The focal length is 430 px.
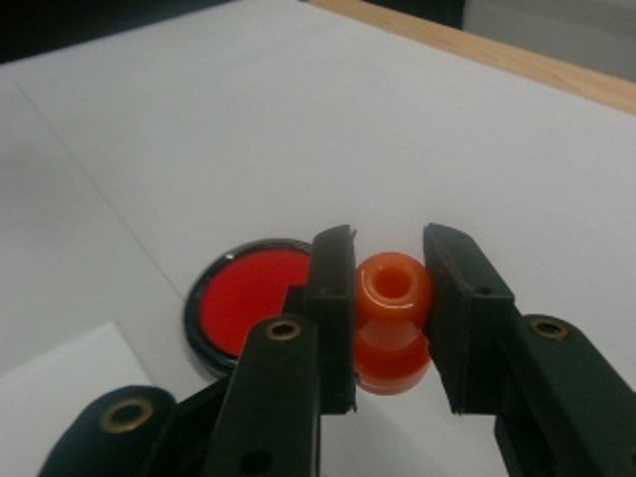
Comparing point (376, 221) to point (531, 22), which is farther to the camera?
point (531, 22)

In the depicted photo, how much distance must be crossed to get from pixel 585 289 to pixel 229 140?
0.739 feet

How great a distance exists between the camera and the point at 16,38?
0.45m

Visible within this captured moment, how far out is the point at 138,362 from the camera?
6.95 inches

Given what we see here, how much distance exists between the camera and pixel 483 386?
70mm

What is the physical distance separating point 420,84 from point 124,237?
0.774ft

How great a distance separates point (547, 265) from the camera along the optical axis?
19.1 cm

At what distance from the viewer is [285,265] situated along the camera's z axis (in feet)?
0.63

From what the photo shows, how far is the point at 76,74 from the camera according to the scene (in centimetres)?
38.0

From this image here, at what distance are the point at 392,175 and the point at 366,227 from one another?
0.05 metres

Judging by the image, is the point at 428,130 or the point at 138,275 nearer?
the point at 138,275

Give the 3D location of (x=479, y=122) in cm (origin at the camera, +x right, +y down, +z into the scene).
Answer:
(11.0, -7.9, 28.4)

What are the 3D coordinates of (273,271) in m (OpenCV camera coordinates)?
(-0.019, 0.014, 0.189)

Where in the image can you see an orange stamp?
(390, 322)

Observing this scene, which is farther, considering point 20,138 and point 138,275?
point 20,138

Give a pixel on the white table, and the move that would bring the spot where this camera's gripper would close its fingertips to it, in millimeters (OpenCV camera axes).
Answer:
(527, 169), offset (105, -46, 131)

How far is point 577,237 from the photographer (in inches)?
7.96

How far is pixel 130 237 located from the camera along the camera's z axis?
0.23 meters

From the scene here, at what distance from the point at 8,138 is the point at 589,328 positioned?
0.37 meters
